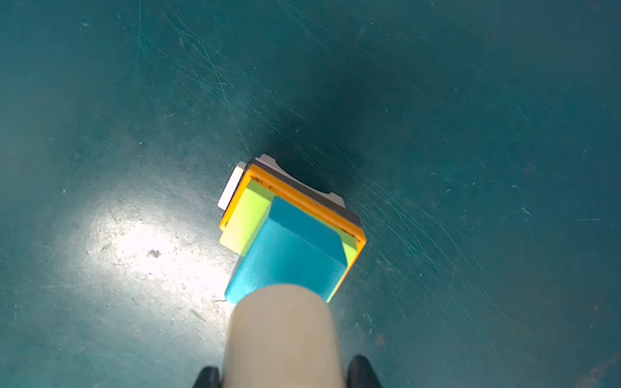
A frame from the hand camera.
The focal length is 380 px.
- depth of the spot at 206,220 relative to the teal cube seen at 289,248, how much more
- 5.2 inches
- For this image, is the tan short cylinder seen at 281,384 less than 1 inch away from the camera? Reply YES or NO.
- NO
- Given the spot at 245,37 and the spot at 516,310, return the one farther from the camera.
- the spot at 516,310
